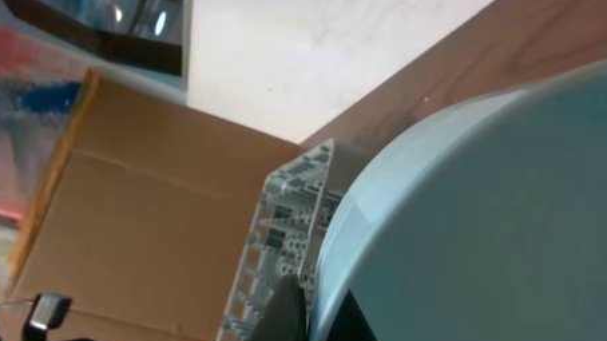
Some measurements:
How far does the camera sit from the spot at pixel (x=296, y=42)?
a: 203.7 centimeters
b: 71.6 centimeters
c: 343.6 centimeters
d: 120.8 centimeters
b
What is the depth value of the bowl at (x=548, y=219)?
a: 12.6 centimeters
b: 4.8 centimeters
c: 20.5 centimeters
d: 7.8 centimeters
a
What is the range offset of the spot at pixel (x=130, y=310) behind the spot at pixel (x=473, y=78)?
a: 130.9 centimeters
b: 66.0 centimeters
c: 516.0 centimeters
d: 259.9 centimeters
b
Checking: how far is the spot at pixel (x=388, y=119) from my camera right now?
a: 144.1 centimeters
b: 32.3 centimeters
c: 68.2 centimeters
c
